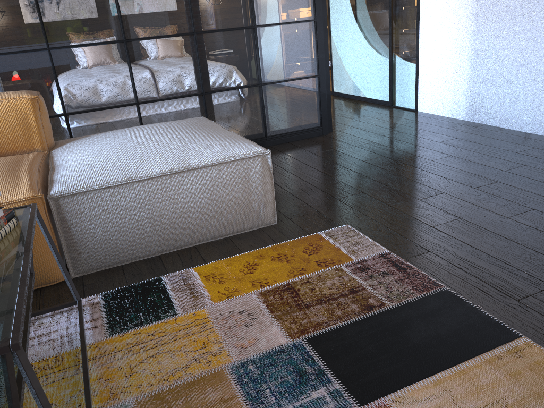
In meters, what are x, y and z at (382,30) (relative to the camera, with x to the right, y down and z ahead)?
(0.99, -1.58, 4.20)

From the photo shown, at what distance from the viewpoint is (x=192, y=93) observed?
10.1 feet

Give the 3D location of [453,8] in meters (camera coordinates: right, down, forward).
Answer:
(1.32, -1.44, 3.43)

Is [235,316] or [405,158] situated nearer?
[235,316]

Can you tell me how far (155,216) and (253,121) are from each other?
1637mm

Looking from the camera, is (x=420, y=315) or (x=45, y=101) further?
(x=45, y=101)

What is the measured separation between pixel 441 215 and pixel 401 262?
1.55 feet

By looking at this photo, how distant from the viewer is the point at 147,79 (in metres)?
2.95

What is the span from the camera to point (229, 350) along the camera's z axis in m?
1.31

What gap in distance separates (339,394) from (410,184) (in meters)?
1.52

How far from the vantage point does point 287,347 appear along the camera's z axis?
130 centimetres

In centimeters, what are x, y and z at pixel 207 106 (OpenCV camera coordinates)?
(-43, -67, 315)

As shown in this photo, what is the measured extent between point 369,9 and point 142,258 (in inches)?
135

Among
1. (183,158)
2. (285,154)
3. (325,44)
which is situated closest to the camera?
(183,158)

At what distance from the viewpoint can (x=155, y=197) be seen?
1827 mm

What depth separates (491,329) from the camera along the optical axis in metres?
1.29

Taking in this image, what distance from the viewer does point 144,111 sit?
300 centimetres

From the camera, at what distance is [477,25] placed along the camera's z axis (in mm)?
3266

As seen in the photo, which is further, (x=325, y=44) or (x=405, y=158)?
(x=325, y=44)

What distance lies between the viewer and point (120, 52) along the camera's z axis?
9.32 feet

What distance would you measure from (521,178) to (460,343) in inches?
55.9

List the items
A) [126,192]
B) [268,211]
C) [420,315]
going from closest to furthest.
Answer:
[420,315] < [126,192] < [268,211]

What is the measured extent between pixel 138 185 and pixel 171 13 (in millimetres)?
1552
